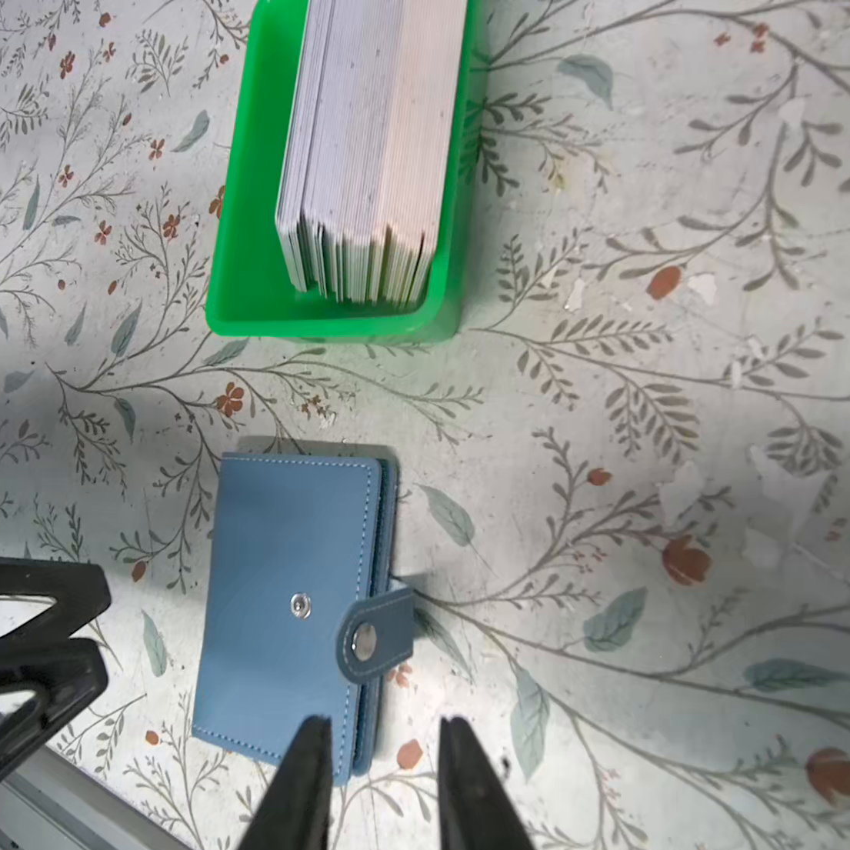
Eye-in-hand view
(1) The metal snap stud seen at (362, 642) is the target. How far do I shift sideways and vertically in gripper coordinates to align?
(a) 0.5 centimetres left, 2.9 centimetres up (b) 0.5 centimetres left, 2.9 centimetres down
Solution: (b) 0.5 centimetres left, 2.9 centimetres down
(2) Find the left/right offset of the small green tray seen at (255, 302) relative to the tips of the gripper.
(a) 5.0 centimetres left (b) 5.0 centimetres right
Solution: (a) 5.0 centimetres left
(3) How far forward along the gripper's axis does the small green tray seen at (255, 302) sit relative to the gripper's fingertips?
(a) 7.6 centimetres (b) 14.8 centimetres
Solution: (b) 14.8 centimetres
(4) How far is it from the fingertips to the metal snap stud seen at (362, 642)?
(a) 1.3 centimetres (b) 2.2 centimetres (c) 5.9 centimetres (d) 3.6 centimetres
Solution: (c) 5.9 centimetres
